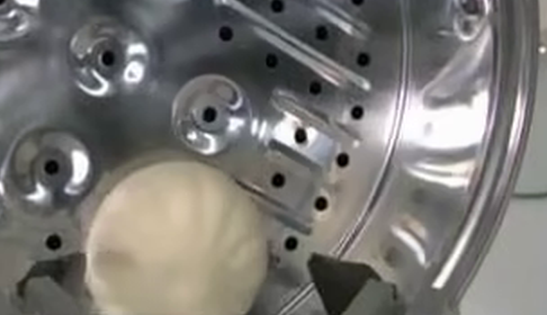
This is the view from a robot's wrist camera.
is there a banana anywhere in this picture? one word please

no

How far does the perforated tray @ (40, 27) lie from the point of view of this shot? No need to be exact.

233mm

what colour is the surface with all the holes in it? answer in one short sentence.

it's a shiny silver colour.

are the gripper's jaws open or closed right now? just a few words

open, spread apart

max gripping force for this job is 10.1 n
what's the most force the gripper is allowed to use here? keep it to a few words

10.1 n

